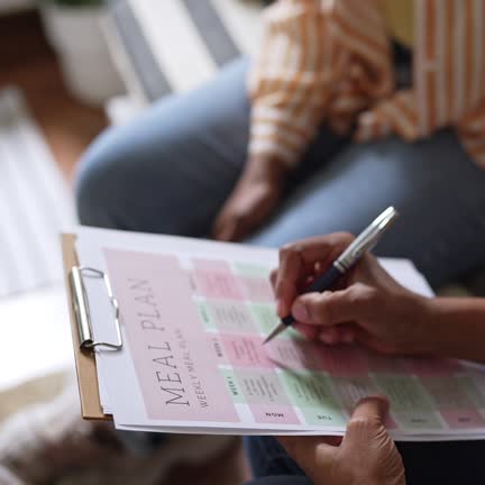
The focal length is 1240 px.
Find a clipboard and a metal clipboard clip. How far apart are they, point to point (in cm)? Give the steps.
Clipboard: pixel (79, 335), depth ≈ 97.9 cm
Metal clipboard clip: pixel (85, 308), depth ≈ 100.1 cm
Offset in the image plane ≈ 2.0 cm
Depth offset = 100.1 - 97.9 = 2.2 cm
Total distance = sqrt(offset in the image plane^2 + depth offset^2) = sqrt(2.0^2 + 2.2^2) = 3.0 cm
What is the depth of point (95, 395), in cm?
94.3
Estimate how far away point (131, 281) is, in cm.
106.8
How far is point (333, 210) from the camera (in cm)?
132.5
